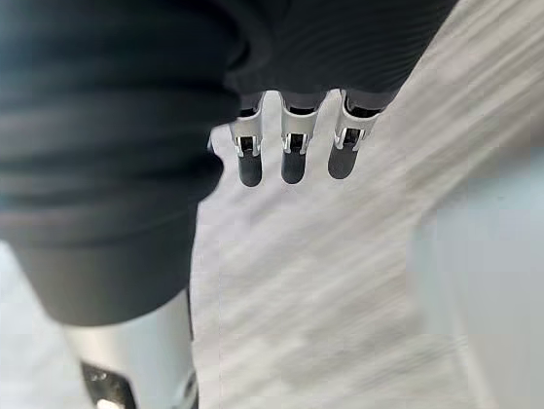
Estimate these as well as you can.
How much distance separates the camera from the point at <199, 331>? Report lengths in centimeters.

75.4cm

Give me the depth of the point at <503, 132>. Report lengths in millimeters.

487mm

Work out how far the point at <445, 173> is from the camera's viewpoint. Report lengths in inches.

20.8in

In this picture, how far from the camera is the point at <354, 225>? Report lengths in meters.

0.595m

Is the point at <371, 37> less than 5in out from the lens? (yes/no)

yes

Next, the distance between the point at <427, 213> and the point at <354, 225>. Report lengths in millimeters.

133mm

